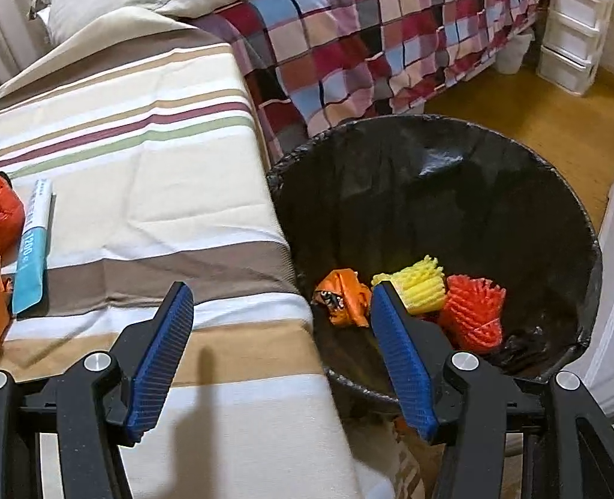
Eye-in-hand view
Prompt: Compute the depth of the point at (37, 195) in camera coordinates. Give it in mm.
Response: 181

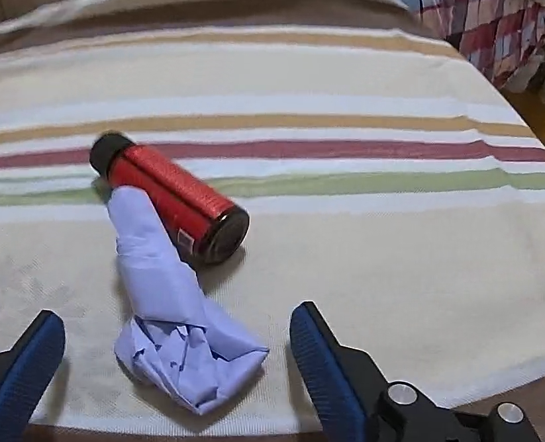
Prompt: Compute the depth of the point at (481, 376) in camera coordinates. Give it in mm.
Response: 124

